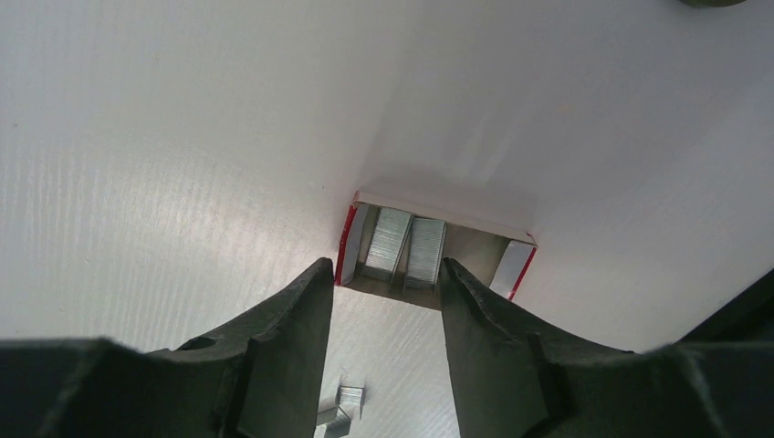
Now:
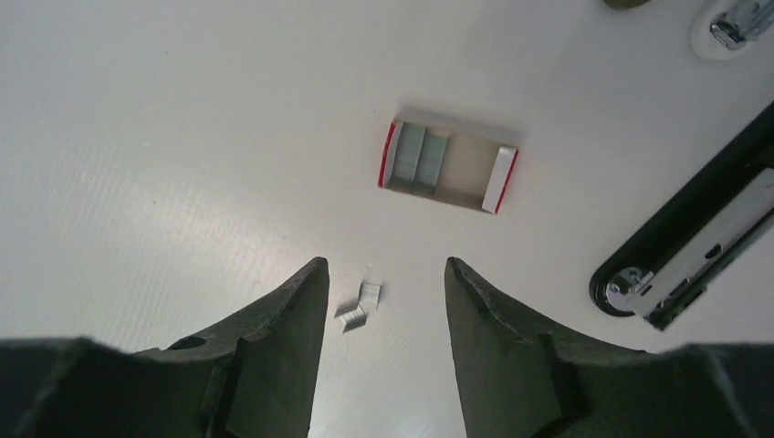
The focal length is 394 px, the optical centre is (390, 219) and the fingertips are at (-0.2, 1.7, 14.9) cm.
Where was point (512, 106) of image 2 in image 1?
[524, 177]
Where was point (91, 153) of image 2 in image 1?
out of view
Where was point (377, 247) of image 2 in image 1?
[352, 349]
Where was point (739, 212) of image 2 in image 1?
out of view
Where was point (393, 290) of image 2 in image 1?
[378, 393]
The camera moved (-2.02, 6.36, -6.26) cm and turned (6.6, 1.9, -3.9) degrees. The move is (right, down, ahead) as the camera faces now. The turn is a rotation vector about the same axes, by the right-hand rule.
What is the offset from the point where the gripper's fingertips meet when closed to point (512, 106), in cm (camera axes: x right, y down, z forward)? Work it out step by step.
Same point in image 1: (524, 177)
Lens distortion: small
Corrected for the turn = (524, 177) rotated by (-6.6, -1.9, 3.9) degrees = (510, 231)
Disparity in y = 231 - 106 = 125 px
Pixels from centre = 231 - 219 = 12 px
Depth = (focal length · move down - pixels from centre · move ahead) / disparity = (394 · 6.36 - 12 · (-6.26)) / 125 = (2505.84 - (-75.12)) / 125 = 2580.96 / 125 = 20.6 cm
Right of the camera = (x - centre x) · depth / focal length = (512 - 390) · 20.6 / 394 = 6.4 cm
Down from the camera = (y - centre y) · depth / focal length = (106 - 219) · 20.6 / 394 = -5.9 cm
Offset = (right, down, depth) - fingertips = (6.4, -5.9, 20.6) - (-0.2, 1.7, 14.9) = (6.6, -7.6, 5.7) cm
Would closing now pinch that exact spot? no
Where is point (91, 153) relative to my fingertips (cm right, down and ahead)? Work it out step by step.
Same point in image 1: out of view, so can't triangulate
Depth by eye ≈ 23.4 cm
Right of the camera ≈ -18.0 cm
Down from the camera ≈ -4.0 cm
Offset = (right, down, depth) - fingertips = (-18.0, -4.0, 23.4) - (-0.2, 1.7, 14.9) = (-17.8, -5.7, 8.5) cm
Would closing now pinch that exact spot? no
